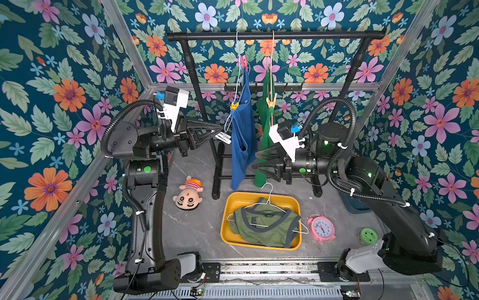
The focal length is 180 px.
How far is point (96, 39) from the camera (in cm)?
65.7
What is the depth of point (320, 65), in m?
0.88
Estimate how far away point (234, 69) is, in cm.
88.7
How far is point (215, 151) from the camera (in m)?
0.96
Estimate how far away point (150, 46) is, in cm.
80.8
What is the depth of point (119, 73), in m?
0.77
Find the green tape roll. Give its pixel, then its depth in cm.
(370, 237), 79.5 cm
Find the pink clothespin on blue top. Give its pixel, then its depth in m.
(244, 59), 0.856 m
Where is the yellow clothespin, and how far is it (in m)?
(233, 106), 0.588 m
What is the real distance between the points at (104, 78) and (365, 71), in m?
1.15
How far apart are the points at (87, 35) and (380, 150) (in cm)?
135.6
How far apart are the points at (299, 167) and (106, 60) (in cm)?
82.5
